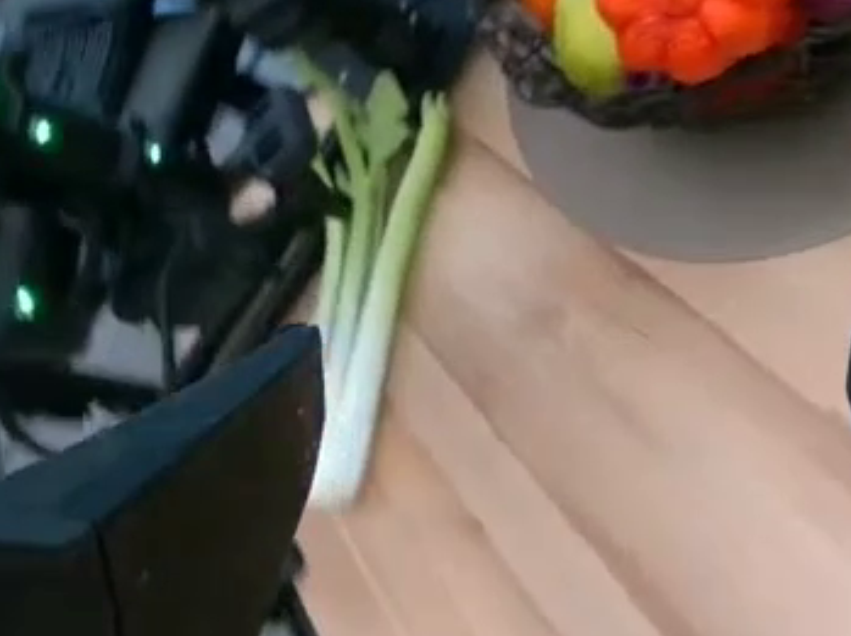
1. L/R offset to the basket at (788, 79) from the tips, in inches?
4.3 in right, approximately.
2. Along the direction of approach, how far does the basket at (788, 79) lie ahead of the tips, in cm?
26.6 cm.
